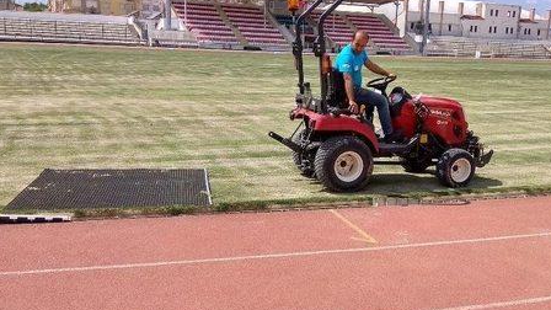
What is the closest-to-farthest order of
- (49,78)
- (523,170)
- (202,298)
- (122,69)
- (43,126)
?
(202,298), (523,170), (43,126), (49,78), (122,69)

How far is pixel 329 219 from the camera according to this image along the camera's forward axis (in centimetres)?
726

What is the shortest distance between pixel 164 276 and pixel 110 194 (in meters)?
2.64

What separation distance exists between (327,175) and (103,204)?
2.87 metres

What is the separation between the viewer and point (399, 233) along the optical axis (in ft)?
22.4

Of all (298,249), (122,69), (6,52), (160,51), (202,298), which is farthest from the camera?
(160,51)

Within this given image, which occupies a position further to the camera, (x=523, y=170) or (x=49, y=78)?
(x=49, y=78)

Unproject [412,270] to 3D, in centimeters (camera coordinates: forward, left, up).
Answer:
(579, -134, -113)

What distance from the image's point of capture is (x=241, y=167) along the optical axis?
949 centimetres

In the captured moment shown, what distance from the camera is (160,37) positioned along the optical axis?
47.0 meters

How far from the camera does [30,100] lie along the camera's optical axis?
1571cm

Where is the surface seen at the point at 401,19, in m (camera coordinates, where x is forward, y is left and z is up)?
(65.24, -13.75, 14.81)

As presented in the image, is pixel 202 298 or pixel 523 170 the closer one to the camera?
pixel 202 298

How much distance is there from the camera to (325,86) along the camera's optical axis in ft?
26.1

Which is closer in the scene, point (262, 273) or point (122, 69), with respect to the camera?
point (262, 273)

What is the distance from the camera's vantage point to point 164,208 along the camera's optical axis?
7.37 meters

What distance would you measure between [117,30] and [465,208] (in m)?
47.7

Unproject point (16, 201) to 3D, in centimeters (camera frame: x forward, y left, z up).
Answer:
(755, 316, -57)

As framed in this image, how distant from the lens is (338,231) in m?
6.82

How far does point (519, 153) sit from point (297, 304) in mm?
7797

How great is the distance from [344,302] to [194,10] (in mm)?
52968

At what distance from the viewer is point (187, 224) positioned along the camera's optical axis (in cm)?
701

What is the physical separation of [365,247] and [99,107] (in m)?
10.3
